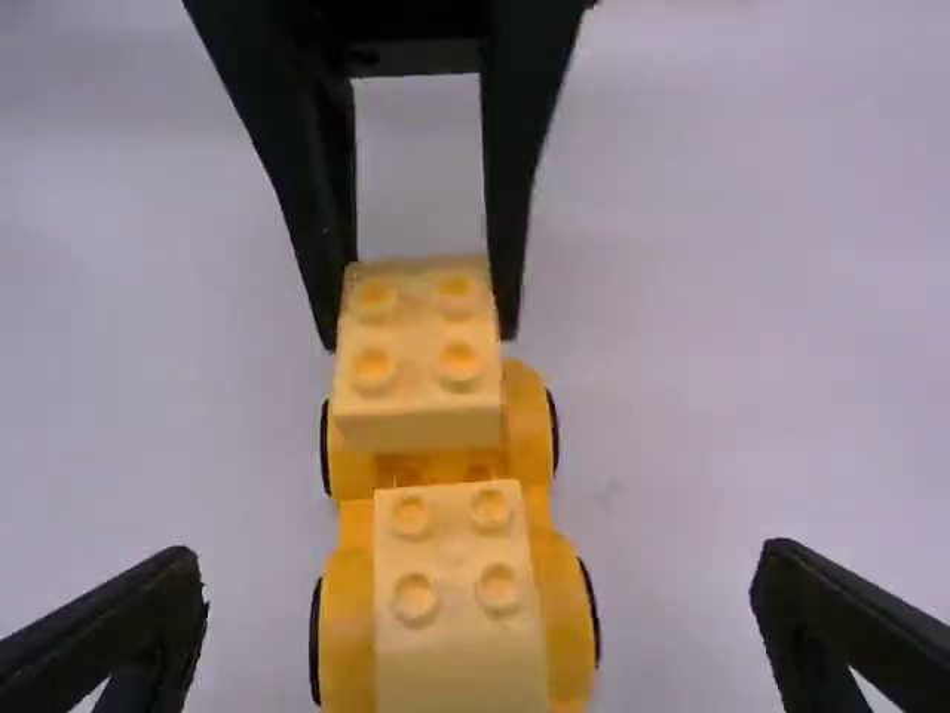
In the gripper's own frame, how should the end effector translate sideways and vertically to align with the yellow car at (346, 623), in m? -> left: 0.026 meters / down: 0.023 meters
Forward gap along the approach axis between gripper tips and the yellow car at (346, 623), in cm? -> 1.0 centimeters
